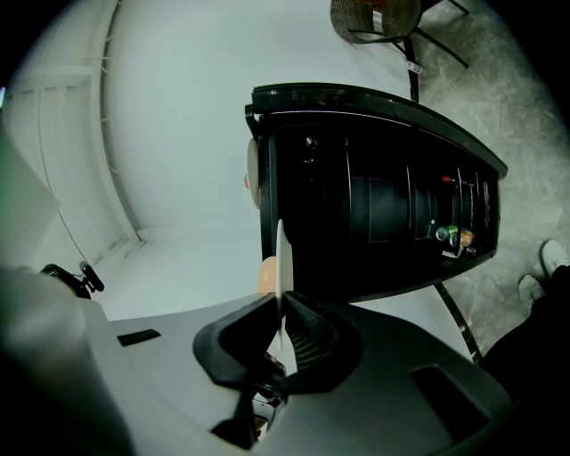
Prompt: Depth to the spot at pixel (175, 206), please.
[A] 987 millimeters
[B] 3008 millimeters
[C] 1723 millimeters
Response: A

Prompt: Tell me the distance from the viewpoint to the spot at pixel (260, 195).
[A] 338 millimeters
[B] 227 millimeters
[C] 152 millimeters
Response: B

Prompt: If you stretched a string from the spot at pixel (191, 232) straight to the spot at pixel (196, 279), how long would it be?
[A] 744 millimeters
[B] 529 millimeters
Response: B

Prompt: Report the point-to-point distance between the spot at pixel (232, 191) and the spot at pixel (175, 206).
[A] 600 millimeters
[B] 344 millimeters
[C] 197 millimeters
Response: A

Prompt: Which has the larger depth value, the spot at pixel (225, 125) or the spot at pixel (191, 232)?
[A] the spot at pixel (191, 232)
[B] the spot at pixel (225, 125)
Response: A

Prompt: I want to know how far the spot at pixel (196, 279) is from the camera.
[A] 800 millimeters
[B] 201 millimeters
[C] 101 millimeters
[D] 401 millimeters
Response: A

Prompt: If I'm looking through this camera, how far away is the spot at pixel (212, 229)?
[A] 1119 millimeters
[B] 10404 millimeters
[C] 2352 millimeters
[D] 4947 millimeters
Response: A

